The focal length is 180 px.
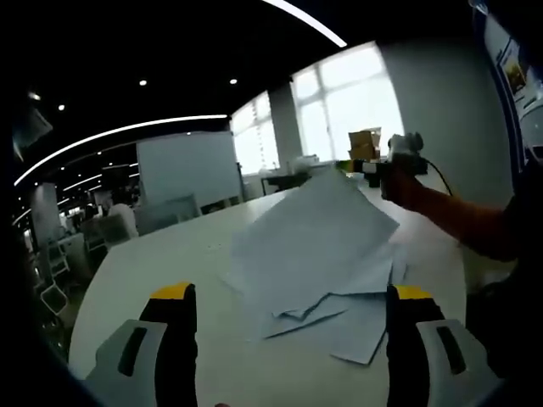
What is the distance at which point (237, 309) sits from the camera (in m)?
0.234

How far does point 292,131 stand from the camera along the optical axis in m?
3.073

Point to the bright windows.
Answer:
[339, 102]

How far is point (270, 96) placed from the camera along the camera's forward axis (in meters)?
3.177

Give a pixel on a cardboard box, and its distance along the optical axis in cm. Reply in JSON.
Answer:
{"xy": [363, 142], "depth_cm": 147.2}

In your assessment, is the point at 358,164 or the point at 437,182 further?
the point at 437,182

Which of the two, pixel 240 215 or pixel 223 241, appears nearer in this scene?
pixel 223 241

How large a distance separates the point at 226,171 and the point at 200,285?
1327 millimetres

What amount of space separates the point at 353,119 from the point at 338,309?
2616mm

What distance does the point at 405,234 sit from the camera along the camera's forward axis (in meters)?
0.364

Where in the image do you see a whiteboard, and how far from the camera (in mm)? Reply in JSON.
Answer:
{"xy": [187, 165], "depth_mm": 1191}

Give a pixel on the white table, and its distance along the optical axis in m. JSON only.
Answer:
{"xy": [153, 254], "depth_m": 0.479}

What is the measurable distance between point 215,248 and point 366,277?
41.9 cm

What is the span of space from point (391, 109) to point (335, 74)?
105.7 cm

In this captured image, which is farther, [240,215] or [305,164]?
[305,164]

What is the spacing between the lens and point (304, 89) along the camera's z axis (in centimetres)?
264.0

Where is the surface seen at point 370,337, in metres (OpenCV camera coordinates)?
(0.094, 0.152, 0.144)

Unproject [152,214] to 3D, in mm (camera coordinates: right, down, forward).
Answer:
(-845, 66, 882)

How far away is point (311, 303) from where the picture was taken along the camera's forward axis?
22.0 centimetres

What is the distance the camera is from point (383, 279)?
227mm

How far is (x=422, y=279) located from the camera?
0.204 meters
